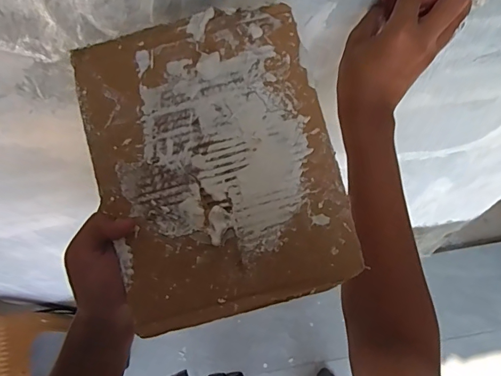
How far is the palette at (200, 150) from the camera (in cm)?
34.5
